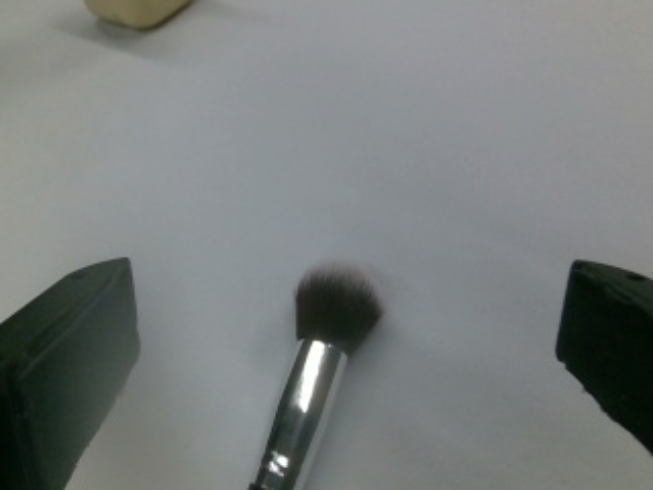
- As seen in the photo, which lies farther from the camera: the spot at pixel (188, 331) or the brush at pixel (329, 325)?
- The spot at pixel (188, 331).
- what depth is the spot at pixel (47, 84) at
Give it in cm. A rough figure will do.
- 32 cm.
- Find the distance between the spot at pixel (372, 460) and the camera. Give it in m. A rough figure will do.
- 0.16 m.
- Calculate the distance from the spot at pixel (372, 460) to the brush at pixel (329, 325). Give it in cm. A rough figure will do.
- 5 cm.
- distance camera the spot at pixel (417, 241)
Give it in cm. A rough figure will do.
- 21 cm.
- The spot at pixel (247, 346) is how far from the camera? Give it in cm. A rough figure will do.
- 19 cm.
